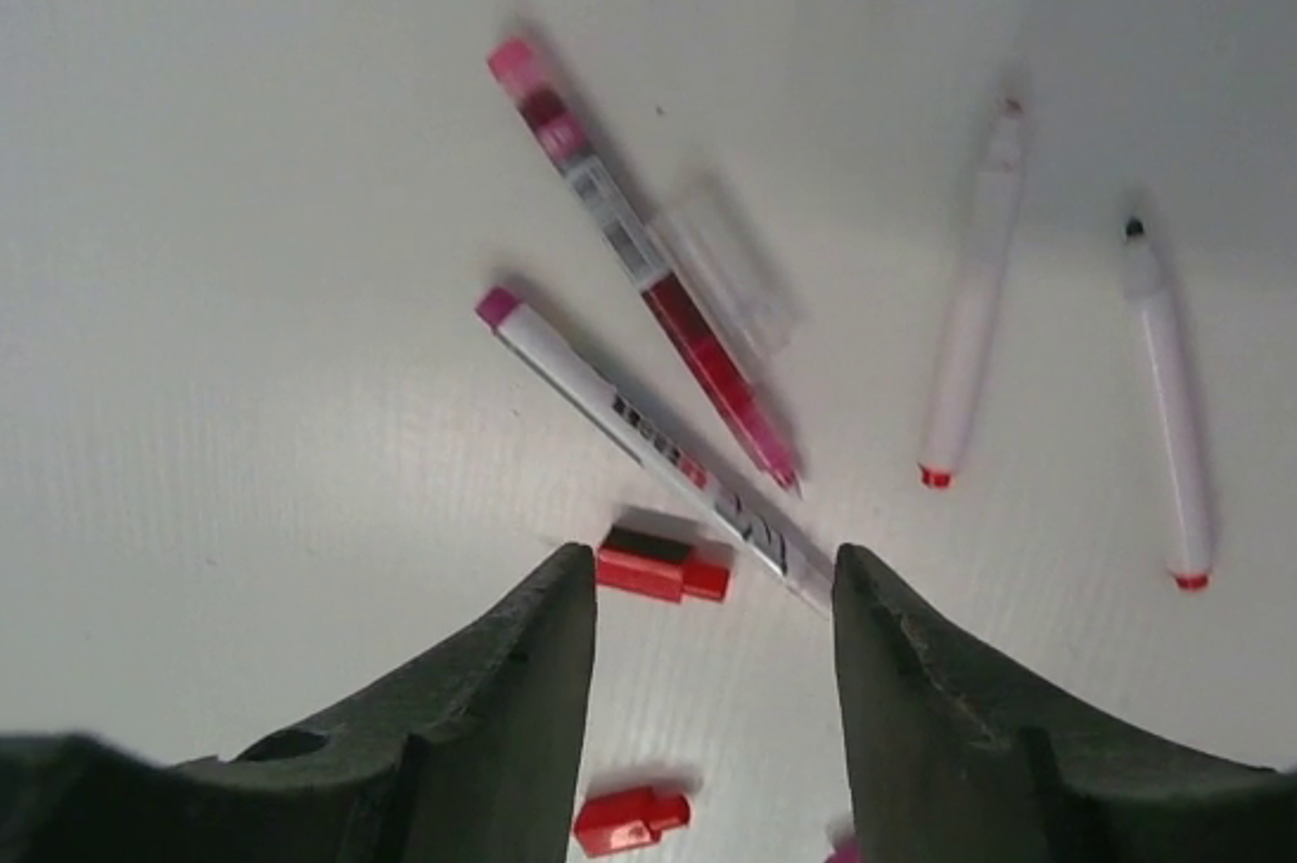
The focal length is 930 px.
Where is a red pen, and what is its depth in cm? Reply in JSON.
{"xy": [513, 65], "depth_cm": 19.6}
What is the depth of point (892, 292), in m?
0.20
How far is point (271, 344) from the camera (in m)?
0.24
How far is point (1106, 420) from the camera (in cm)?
20.7
